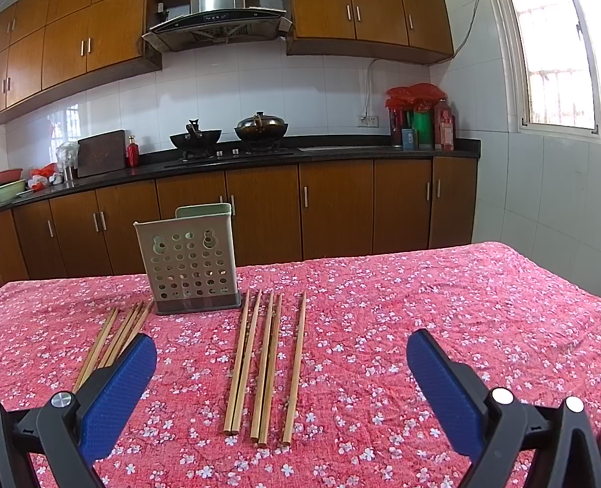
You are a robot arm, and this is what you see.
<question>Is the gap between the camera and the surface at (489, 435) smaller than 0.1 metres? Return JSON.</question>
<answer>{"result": true}</answer>
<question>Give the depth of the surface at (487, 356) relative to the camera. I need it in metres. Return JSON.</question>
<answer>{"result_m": 0.286}</answer>
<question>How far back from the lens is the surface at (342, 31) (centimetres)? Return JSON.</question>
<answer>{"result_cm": 149.5}</answer>
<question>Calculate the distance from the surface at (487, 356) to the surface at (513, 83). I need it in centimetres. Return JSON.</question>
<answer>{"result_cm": 174.2}</answer>
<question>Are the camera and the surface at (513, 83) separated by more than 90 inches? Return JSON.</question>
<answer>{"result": false}</answer>
